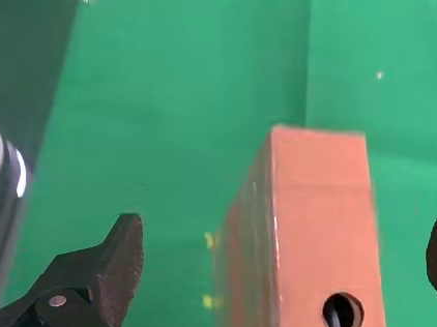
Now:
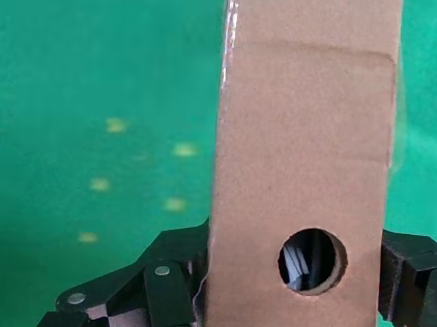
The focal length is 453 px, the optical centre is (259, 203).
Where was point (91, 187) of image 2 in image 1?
[192, 300]
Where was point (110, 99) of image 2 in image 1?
[194, 211]
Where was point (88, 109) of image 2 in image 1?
[176, 224]
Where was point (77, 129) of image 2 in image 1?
[169, 246]
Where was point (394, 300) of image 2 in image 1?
on the gripper
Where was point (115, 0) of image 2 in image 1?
[182, 120]
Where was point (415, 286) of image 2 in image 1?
on the gripper
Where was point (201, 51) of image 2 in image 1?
hidden
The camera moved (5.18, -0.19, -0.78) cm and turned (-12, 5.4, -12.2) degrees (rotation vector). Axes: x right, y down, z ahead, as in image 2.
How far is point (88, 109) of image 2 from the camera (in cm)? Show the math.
Same point in image 1: (176, 224)
Lens distortion: small
Corrected for the turn = (176, 224) rotated by (12, -5.4, 12.2) degrees = (137, 105)
Shift in x = 137 − 88 = 49 px
Pixels from centre = 137 − 259 = -122 px
Depth = (focal length × move right − pixels from centre × move ahead) / shift = (453 × 5.18 − (-122) × (-0.78)) / 49 = (2346.54 − 95.16) / 49 = 2251.38 / 49 = 45.9 cm
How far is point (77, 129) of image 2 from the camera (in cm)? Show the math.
Same point in image 1: (169, 246)
Lens distortion: small
Corrected for the turn = (169, 246) rotated by (12, -5.4, 12.2) degrees = (126, 126)
Shift in x = 126 − 77 = 49 px
Pixels from centre = 126 − 259 = -133 px
Depth = (focal length × move right − pixels from centre × move ahead) / shift = (453 × 5.18 − (-133) × (-0.78)) / 49 = (2346.54 − 103.74) / 49 = 2242.8 / 49 = 45.8 cm
